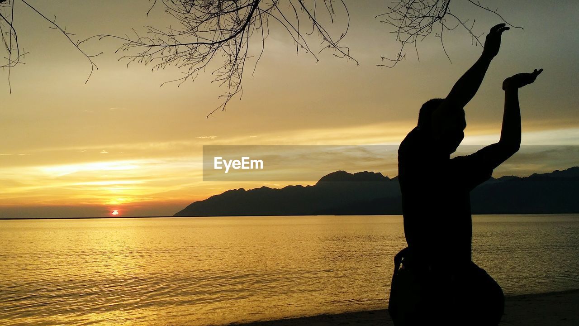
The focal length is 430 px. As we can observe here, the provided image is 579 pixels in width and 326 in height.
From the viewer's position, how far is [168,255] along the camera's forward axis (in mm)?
56844

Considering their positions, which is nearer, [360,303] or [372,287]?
[360,303]

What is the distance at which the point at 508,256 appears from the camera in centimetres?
4547

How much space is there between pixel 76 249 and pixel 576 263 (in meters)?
70.0

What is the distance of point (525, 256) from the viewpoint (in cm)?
4434

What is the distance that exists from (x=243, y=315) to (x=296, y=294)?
6511 mm

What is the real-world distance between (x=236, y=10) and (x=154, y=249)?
237 ft

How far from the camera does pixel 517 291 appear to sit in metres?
23.5

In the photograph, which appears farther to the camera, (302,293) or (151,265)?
(151,265)

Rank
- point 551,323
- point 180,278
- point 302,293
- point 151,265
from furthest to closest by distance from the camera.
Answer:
1. point 151,265
2. point 180,278
3. point 302,293
4. point 551,323

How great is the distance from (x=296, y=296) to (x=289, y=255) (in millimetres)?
30518

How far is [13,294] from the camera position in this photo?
89.2 feet

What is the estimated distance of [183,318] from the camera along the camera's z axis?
17.9m

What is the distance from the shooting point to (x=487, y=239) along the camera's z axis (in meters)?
75.7

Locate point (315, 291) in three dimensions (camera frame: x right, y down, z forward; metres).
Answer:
(1.51, 7.44, 24.97)

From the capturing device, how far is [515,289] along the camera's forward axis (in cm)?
2466

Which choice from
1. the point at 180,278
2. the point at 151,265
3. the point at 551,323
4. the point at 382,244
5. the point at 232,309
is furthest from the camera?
the point at 382,244

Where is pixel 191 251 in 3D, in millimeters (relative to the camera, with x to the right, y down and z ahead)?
(-14018, 12723, 61594)

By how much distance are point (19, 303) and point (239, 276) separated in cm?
1458

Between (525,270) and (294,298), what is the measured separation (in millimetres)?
20571

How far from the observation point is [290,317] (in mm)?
17219

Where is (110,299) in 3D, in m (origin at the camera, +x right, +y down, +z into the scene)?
(-10.13, 7.73, 24.38)
